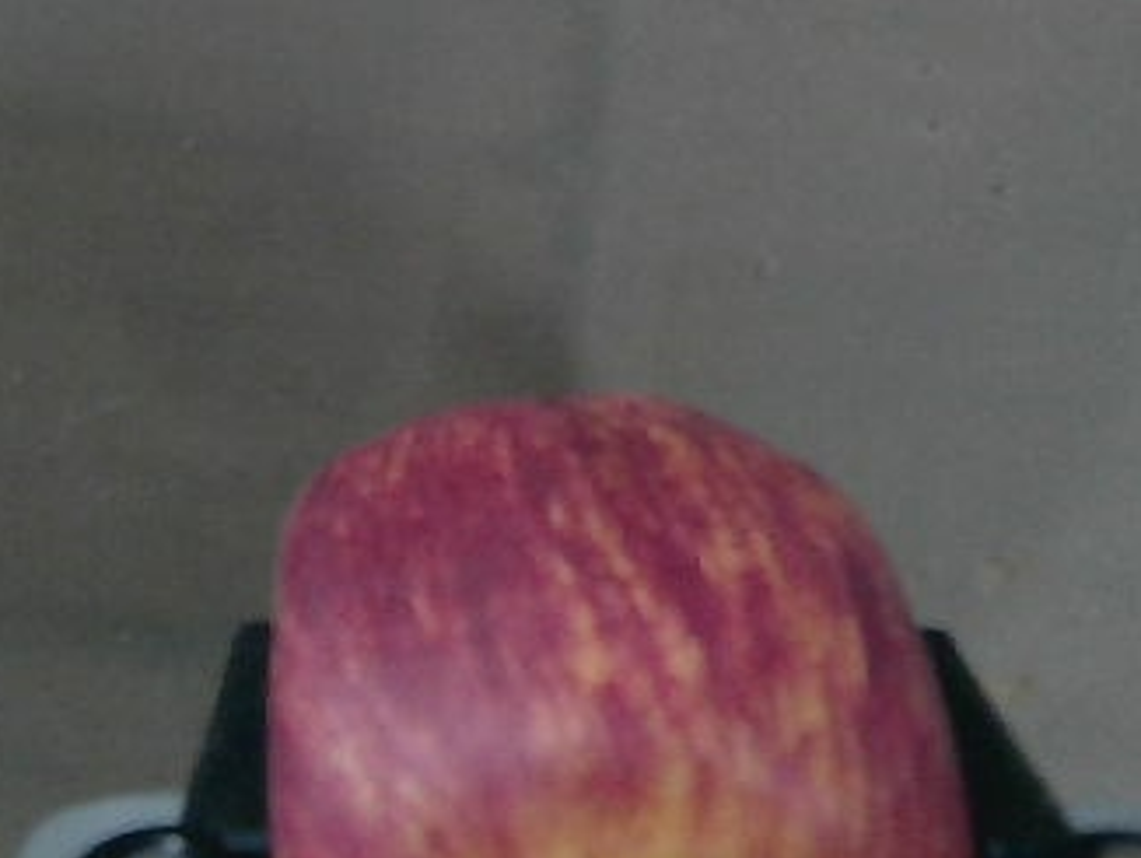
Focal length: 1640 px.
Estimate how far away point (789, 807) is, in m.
0.108
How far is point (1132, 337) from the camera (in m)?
0.186
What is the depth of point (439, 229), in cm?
18.5
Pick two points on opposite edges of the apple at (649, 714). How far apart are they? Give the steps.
Actual span ≈ 4.9 cm
Edges: (271, 714), (943, 714)
Span in the image = 943 - 271 = 672 px
